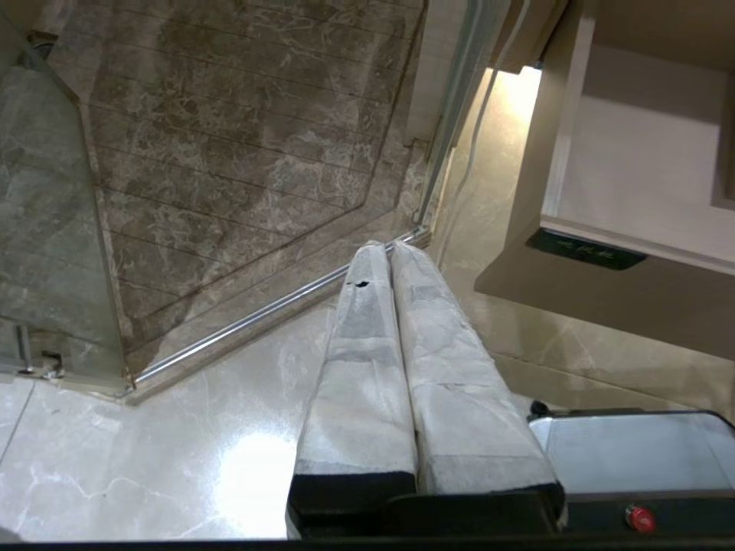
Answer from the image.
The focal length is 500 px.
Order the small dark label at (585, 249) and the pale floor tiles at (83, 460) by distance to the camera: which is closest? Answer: The small dark label.
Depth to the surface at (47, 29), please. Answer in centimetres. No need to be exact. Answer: Approx. 96 cm.
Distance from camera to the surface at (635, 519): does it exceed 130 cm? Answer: No.
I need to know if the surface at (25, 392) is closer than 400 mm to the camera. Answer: No.
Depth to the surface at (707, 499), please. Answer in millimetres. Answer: Approx. 582 mm.
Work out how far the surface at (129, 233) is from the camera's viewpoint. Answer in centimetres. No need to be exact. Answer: Approx. 84 cm.
